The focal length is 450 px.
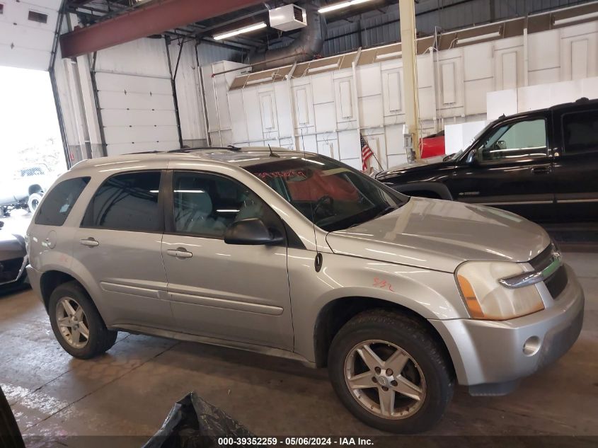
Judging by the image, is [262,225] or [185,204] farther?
[185,204]

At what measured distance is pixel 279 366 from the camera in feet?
11.3

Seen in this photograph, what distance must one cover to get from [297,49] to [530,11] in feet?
25.3

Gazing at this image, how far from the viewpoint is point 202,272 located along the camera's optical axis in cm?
299

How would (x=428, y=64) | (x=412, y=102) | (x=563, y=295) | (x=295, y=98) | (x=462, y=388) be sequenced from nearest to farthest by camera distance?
(x=563, y=295) < (x=462, y=388) < (x=412, y=102) < (x=428, y=64) < (x=295, y=98)

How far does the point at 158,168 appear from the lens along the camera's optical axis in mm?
3328

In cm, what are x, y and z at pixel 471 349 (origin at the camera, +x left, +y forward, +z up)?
(-85, 222, -62)

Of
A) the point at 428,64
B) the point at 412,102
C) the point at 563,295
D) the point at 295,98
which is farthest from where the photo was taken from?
the point at 295,98

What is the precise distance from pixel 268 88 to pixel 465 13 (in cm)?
752

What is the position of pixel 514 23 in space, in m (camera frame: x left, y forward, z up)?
(-5.34, 11.17, 4.97)

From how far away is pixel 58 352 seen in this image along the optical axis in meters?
4.20

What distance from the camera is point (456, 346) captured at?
223 cm

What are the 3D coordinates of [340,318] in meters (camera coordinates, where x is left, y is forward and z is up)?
(-0.25, 2.71, -0.57)

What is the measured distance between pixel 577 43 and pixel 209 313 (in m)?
11.0

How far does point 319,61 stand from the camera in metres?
14.3

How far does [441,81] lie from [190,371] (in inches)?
422

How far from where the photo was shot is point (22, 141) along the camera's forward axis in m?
12.9

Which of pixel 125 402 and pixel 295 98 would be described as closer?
pixel 125 402

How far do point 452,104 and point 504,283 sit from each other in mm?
10613

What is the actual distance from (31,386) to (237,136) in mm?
13432

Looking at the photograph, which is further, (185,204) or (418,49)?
(418,49)

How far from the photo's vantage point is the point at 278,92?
579 inches

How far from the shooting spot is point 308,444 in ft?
8.41
